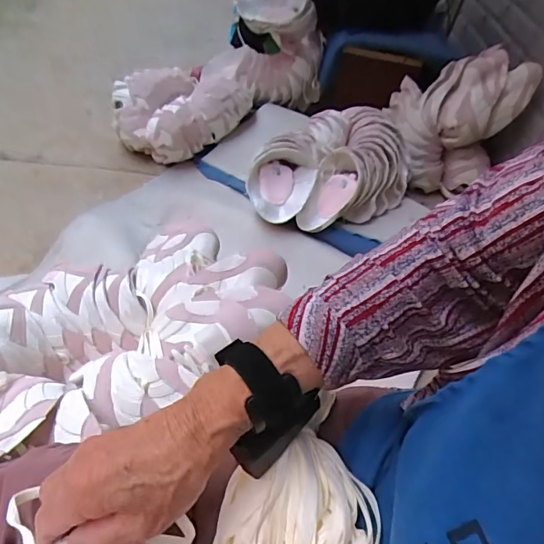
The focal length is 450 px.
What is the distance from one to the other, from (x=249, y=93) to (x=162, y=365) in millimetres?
1133

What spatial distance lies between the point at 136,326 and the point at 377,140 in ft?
2.641

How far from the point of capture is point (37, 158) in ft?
4.289

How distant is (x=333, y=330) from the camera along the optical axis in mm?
282

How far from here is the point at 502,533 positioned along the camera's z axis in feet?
0.643

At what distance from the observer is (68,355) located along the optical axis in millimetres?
687

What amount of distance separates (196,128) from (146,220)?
33.4 cm

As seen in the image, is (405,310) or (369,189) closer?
(405,310)

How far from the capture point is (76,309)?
27.78 inches

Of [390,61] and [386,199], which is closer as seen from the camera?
[386,199]

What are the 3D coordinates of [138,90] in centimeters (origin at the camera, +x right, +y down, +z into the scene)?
(-42.0, -57.2, 141.2)

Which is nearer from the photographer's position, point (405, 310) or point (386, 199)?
point (405, 310)

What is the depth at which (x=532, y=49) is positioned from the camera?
1.101 metres

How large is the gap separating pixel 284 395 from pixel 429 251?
12.9 cm

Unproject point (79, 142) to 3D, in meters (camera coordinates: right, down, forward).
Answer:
(-0.583, -0.394, 1.363)

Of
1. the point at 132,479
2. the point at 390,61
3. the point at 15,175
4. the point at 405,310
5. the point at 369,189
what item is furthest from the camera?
the point at 390,61

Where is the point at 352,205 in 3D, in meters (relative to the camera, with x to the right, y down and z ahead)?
(0.194, -0.160, 1.080)

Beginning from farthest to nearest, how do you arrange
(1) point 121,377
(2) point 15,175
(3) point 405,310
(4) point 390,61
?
(4) point 390,61
(2) point 15,175
(1) point 121,377
(3) point 405,310

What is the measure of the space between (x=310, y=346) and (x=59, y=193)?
112.2 centimetres

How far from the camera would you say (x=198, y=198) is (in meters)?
1.175

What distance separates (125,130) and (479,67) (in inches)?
37.27

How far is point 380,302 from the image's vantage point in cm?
28.6

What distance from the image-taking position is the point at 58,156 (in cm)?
130.2
